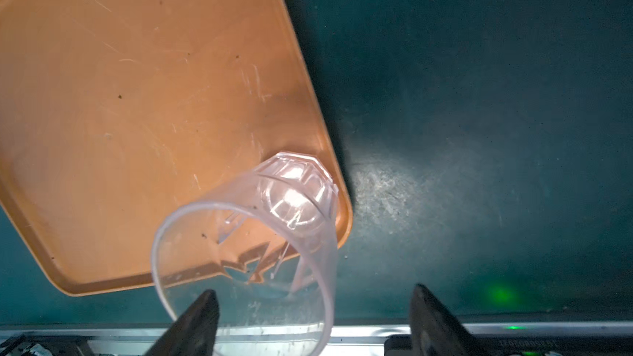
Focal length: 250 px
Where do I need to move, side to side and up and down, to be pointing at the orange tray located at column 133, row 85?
left 13.8 cm, up 4.8 cm

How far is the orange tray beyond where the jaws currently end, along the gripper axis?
14.1 cm

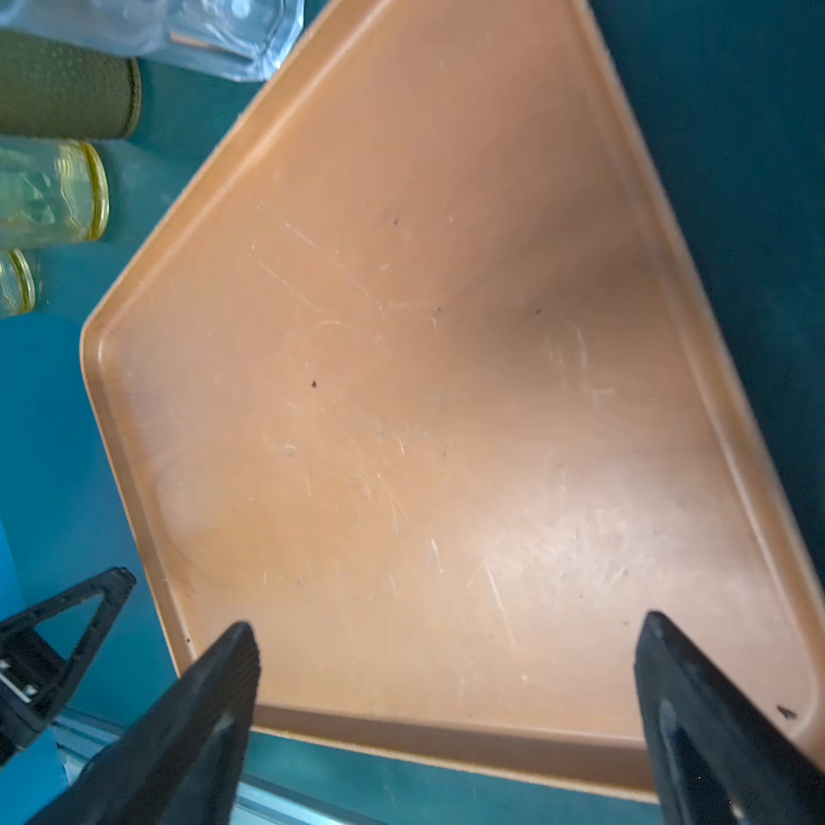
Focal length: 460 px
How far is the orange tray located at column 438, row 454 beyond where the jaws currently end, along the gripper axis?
8.9 cm

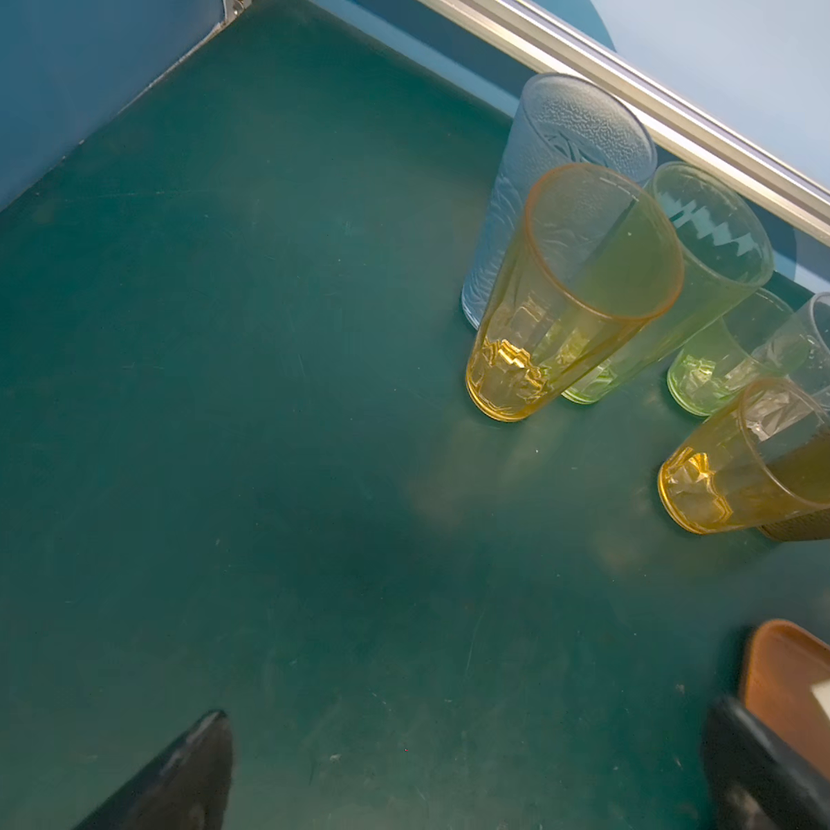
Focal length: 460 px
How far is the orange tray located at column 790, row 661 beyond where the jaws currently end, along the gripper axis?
16.6 cm

